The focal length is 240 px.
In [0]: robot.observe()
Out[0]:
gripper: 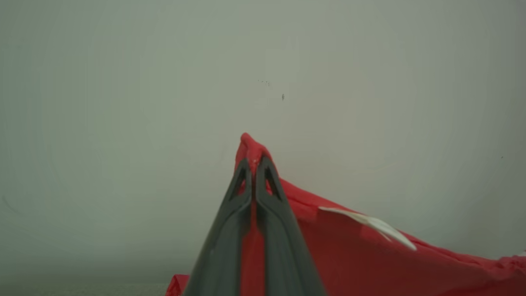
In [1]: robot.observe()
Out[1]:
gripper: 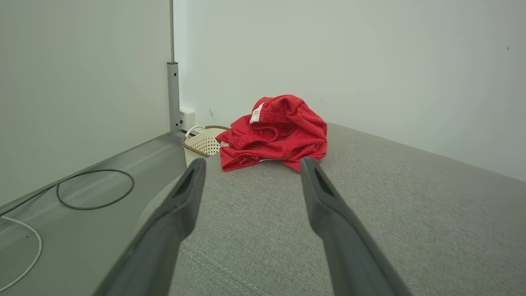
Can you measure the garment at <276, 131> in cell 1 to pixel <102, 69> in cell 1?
604 mm

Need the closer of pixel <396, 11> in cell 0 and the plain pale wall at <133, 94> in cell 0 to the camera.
the plain pale wall at <133, 94> in cell 0

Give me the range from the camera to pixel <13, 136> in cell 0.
274 mm

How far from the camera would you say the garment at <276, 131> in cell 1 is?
381 mm

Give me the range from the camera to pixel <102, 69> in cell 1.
661 mm

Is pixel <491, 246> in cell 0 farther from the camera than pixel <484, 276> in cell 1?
yes

